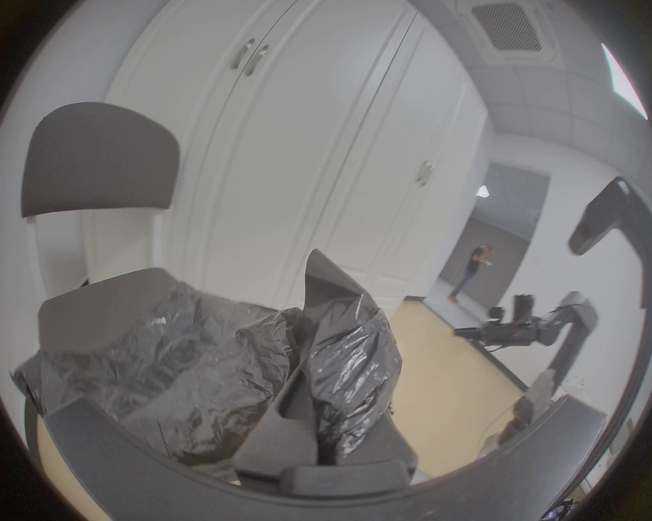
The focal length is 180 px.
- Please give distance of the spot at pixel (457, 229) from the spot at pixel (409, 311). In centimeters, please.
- The straight-line distance between the spot at pixel (457, 229) and the spot at pixel (409, 311) is 139.9 centimeters.
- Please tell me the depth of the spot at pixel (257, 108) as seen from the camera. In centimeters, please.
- Measured from the camera, the spot at pixel (257, 108) is 36.5 centimeters away.
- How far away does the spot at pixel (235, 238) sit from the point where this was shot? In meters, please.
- From where the picture was taken, the spot at pixel (235, 238) is about 0.517 meters away.
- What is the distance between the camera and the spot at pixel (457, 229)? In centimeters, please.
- Relative to the camera, the spot at pixel (457, 229) sits at a depth of 217.0 centimeters.
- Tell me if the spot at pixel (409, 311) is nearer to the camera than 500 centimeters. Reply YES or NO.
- YES
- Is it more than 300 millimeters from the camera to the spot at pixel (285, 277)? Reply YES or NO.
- YES
